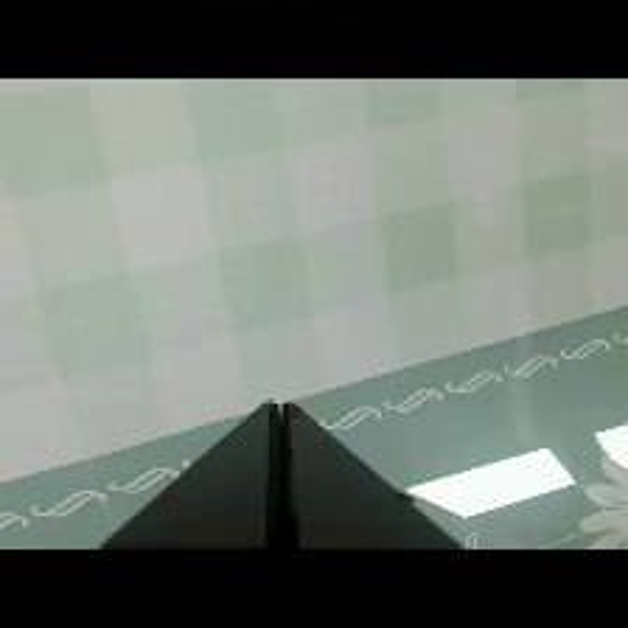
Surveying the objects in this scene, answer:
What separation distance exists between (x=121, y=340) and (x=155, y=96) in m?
0.104

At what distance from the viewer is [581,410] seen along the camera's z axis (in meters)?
0.375

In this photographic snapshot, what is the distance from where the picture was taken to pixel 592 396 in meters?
0.375

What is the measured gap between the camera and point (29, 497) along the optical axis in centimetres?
29.7

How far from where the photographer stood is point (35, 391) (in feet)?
0.946

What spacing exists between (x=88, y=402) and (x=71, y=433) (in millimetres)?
16

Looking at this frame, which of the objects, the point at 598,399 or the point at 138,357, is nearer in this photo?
the point at 138,357

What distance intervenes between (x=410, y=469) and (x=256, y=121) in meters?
0.191

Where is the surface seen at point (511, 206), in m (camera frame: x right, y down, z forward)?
(0.109, -0.059, 0.336)

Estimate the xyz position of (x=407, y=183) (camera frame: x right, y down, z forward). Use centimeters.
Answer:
(5.4, -6.7, 31.7)

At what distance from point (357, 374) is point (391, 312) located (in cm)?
3.4

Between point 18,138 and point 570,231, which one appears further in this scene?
point 570,231

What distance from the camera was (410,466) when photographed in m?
0.351

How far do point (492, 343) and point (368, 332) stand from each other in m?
0.070

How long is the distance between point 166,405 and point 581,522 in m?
0.254

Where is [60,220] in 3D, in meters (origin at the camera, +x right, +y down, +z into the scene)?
(-0.096, -0.043, 0.277)

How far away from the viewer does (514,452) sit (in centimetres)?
36.8

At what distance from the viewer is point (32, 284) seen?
279mm

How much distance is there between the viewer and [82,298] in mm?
286

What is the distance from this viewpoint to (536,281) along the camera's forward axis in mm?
349
